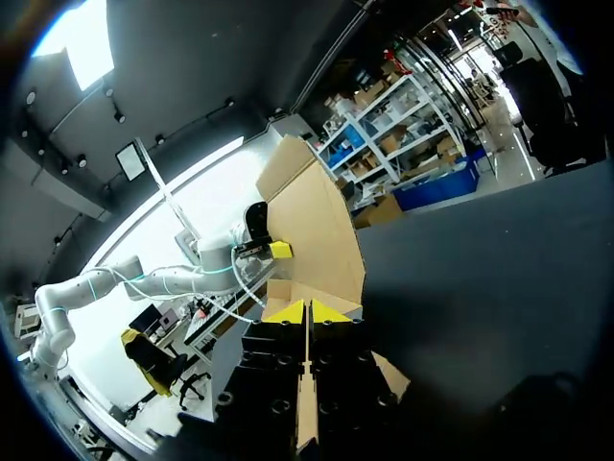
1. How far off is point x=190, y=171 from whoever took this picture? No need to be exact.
Around 2.7 m.
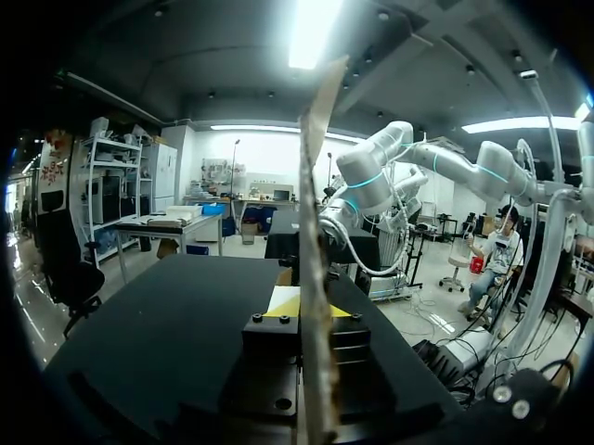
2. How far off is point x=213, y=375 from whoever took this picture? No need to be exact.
Around 0.2 m.
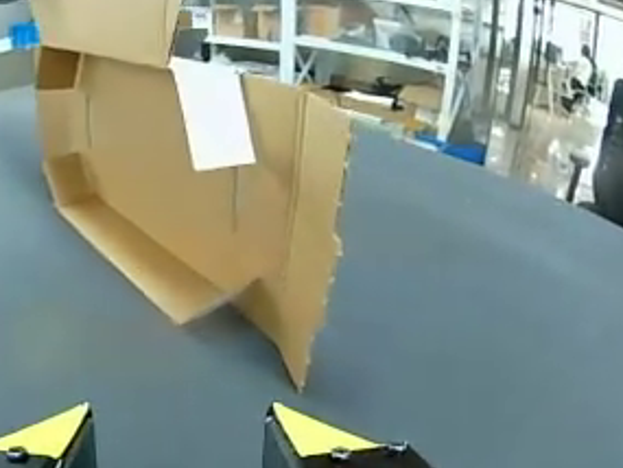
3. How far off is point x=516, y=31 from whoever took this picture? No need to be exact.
Around 2.4 m.
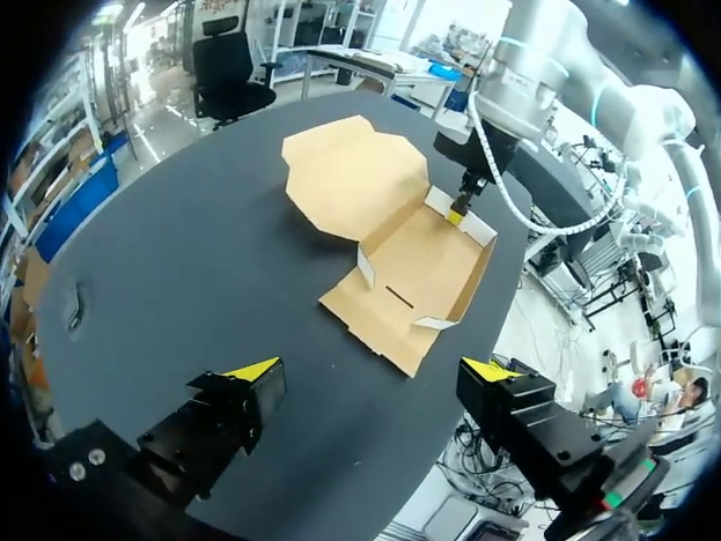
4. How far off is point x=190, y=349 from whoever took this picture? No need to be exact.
Around 0.2 m.
